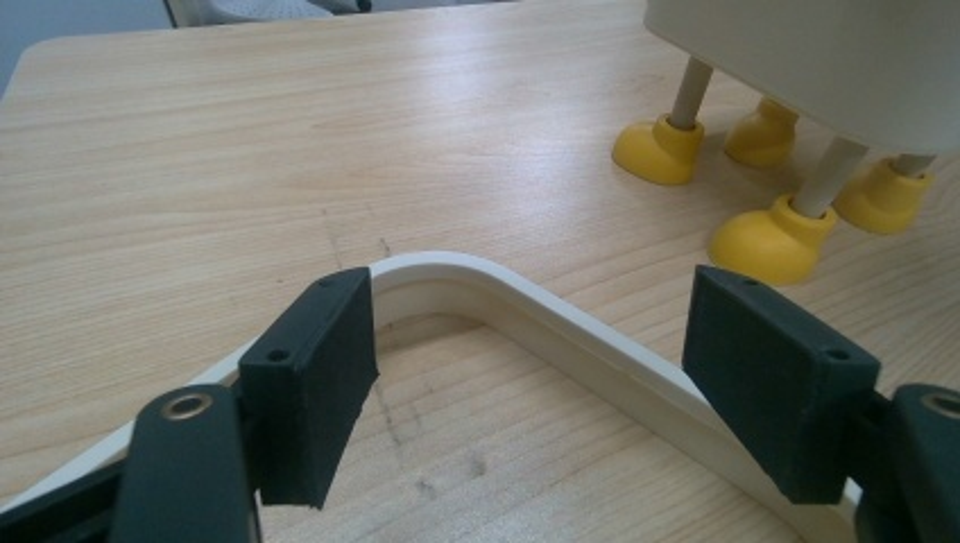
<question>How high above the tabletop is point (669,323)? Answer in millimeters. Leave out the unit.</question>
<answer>0</answer>
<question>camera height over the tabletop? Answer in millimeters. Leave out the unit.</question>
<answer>149</answer>
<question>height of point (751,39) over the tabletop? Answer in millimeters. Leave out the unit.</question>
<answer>88</answer>
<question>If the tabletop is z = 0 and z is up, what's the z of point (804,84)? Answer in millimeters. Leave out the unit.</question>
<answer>82</answer>
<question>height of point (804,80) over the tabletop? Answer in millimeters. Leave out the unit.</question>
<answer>83</answer>
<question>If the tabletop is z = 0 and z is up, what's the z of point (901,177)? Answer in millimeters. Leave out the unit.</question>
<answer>29</answer>
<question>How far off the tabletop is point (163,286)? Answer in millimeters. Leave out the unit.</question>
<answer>0</answer>
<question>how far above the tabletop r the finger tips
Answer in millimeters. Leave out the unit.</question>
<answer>64</answer>
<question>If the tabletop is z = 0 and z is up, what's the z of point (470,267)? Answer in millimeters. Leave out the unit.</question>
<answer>34</answer>
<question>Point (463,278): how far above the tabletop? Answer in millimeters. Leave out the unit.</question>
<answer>26</answer>
